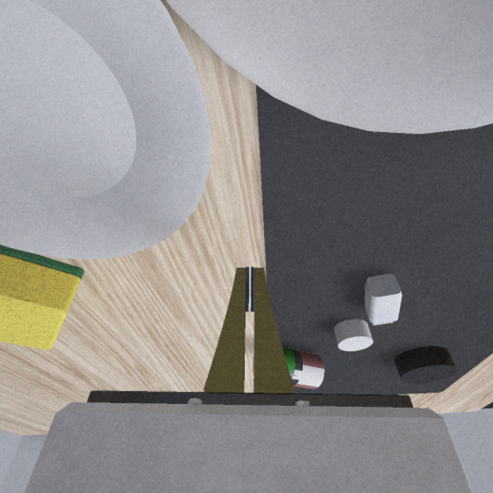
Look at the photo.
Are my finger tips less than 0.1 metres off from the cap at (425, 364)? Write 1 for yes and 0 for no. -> 0
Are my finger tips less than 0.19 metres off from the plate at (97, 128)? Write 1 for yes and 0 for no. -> 1
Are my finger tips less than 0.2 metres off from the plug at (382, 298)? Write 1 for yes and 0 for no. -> 1
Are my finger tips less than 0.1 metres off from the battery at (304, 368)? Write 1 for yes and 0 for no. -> 0
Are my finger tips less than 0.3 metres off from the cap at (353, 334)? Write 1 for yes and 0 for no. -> 1
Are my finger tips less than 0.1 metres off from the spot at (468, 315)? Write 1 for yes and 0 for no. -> 0
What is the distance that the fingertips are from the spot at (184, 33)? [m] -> 0.101 metres
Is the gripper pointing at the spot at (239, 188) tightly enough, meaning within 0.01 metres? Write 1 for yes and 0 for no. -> 0
